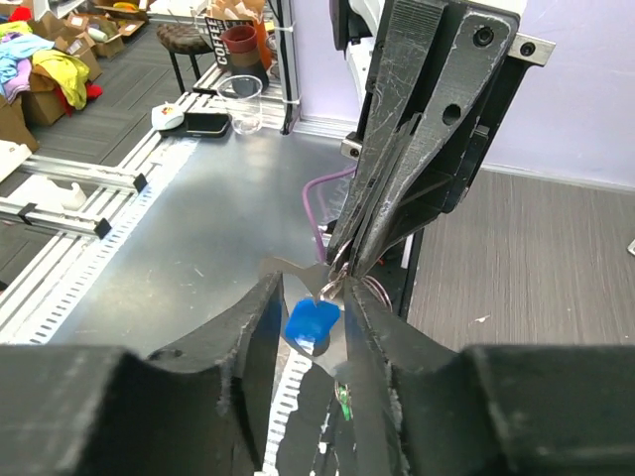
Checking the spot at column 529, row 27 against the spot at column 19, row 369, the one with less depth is the spot at column 19, row 369.
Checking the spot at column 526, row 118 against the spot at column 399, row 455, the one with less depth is the spot at column 399, row 455.
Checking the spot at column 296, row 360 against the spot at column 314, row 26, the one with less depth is the spot at column 296, row 360.
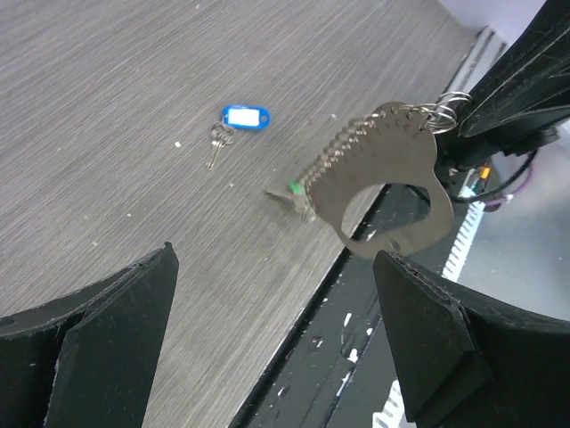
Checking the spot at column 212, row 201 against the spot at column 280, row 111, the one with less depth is the spot at column 212, row 201.
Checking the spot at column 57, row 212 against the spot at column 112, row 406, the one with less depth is the spot at column 112, row 406.
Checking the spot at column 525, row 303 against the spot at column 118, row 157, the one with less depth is the spot at column 118, row 157.
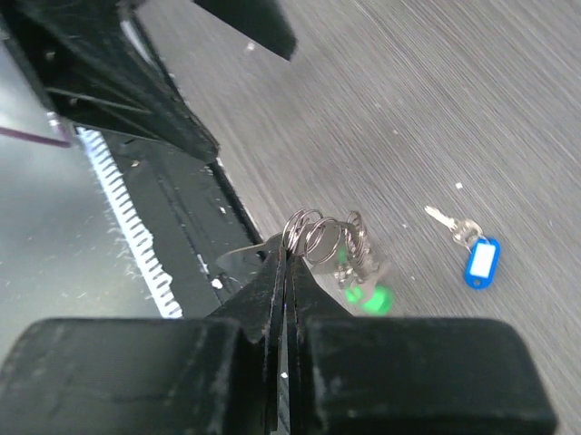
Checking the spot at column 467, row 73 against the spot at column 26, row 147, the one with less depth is the spot at column 467, row 73.
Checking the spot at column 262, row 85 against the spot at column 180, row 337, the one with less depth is the spot at column 180, row 337.
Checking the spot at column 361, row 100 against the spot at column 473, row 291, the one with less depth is the spot at column 473, row 291.
